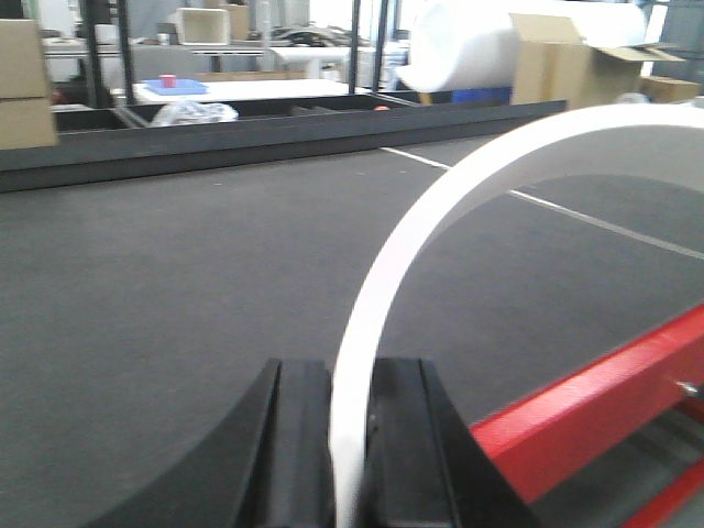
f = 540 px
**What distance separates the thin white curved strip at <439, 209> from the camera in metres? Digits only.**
0.181

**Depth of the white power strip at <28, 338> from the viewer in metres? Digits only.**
White power strip not visible

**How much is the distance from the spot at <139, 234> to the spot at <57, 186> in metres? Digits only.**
0.299

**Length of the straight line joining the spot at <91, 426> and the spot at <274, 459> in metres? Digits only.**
0.436

